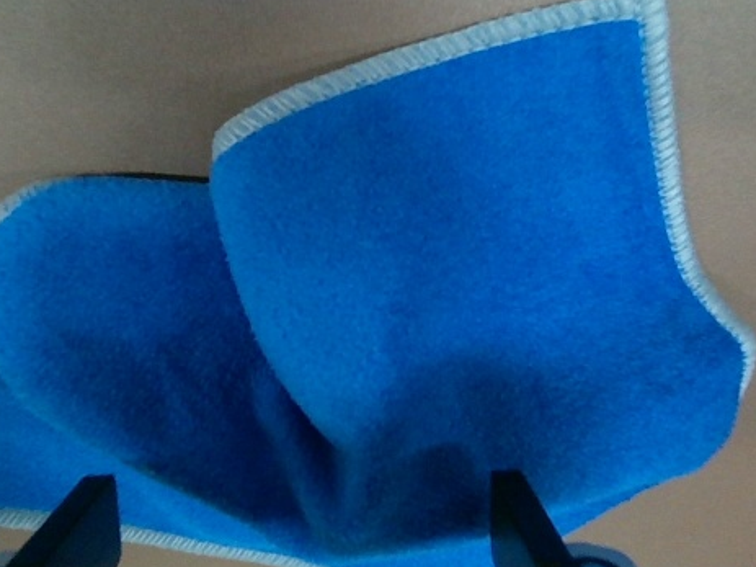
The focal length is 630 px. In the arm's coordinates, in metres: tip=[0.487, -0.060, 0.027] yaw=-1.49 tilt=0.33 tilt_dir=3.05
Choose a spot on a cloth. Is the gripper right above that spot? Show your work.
Cloth: at (443, 314)
Where the gripper would land: (306, 481)
Offset right in the picture: about 0.034 m
Offset up in the picture: about 0.044 m
Picture right, in the arm's axes = (cos(yaw), sin(yaw)) = (cos(-1.49), sin(-1.49)) = (0.081, -0.997)
Picture up, in the arm's axes = (-sin(yaw), cos(yaw)) = (0.997, 0.081)
Move = offset right * picture right + offset up * picture up = 0.034 * (0.081, -0.997) + 0.044 * (0.997, 0.081) = (0.047, -0.030) m
New position = tip + move = (0.487, -0.060) + (0.047, -0.030) = (0.534, -0.090) m
Length of the move = sqrt(0.047^2 + (-0.030)^2) = 0.056 m
Lined up (within 0.02 m)? 0.056 >= 0.02, so no
